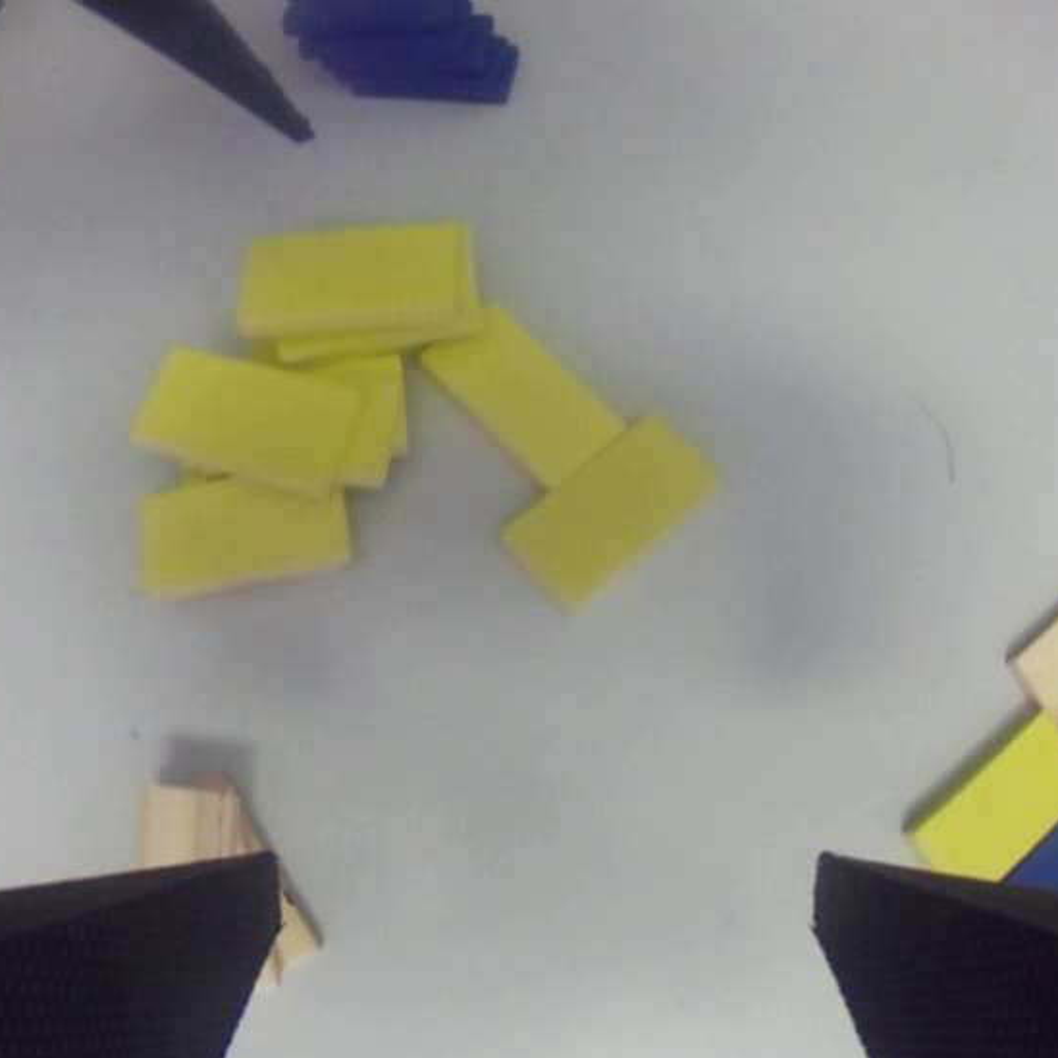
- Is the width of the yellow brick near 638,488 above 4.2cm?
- No.
